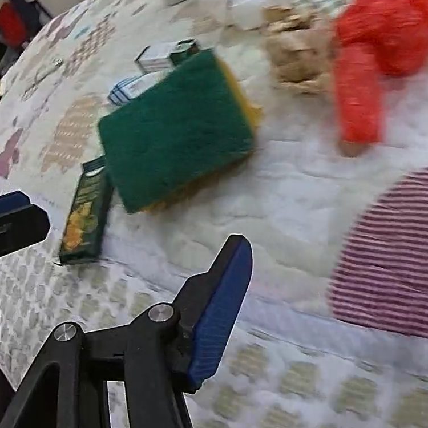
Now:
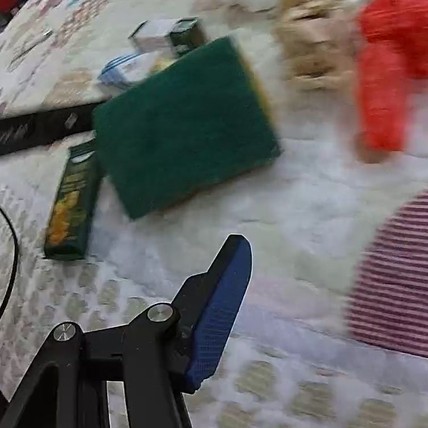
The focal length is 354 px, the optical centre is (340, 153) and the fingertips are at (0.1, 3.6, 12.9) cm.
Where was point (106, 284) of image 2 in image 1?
[116, 283]
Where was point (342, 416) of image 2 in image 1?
[327, 395]
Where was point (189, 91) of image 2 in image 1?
[175, 97]
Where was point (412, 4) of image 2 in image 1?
[380, 7]
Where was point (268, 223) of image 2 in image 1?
[259, 217]
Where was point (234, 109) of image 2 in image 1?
[215, 109]
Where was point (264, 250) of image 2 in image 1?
[256, 242]
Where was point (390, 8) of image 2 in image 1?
[361, 13]
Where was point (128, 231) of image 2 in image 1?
[136, 234]
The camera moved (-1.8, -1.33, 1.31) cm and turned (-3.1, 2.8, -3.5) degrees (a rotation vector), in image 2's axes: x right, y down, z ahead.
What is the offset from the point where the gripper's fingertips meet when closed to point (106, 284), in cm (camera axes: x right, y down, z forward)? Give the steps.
In image 1: (116, 283)
Lens distortion: too large to triangulate
Estimated depth ~ 16.4 cm
Right of the camera ~ -13.8 cm
Down from the camera ~ 7.7 cm
Offset = (right, down, depth) - fingertips = (-13.8, 7.7, 16.4) - (0.1, 3.6, 12.9) = (-13.9, 4.1, 3.5) cm
Is that point where the fingertips would close? no
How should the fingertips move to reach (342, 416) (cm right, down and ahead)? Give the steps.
In image 1: (327, 395)
Lens distortion: too large to triangulate
Estimated depth ~ 11.4 cm
Right of the camera ~ 0.1 cm
Down from the camera ~ 10.7 cm
Offset = (right, down, depth) - fingertips = (0.1, 10.7, 11.4) - (0.1, 3.6, 12.9) = (0.0, 7.1, -1.5) cm
Is that point where the fingertips would close? no
